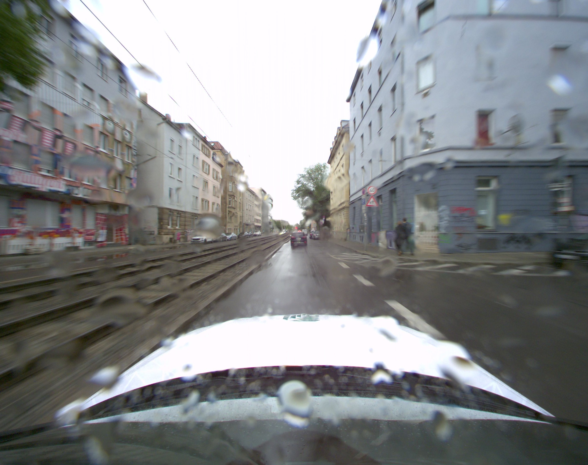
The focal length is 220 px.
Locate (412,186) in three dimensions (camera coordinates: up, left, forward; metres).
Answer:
(2.45, -6.41, 12.29)

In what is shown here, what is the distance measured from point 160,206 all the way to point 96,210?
260 inches

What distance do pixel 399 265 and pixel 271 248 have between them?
41.7 feet

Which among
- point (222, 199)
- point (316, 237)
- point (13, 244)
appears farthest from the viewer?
point (222, 199)

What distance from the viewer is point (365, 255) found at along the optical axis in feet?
42.7

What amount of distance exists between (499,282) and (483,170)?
25.1 ft

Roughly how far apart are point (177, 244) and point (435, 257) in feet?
91.7

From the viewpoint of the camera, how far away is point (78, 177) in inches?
692

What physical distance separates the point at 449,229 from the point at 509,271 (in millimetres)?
3943

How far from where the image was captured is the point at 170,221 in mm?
28776

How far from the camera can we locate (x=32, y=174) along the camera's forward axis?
14.6 m

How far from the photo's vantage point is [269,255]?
13.6m

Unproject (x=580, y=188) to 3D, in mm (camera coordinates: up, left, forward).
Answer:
(2107, -14162, 11033)

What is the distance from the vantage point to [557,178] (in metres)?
11.3

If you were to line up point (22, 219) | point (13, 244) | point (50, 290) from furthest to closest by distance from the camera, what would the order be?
point (22, 219)
point (13, 244)
point (50, 290)

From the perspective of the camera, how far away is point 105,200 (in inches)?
790

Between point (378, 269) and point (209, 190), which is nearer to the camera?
point (378, 269)

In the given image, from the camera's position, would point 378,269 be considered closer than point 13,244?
Yes

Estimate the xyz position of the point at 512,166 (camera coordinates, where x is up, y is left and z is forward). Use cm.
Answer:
(321, -1076, 1105)

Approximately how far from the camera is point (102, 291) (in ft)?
18.5

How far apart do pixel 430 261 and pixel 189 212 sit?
32.0 meters

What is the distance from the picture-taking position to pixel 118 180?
71.5ft
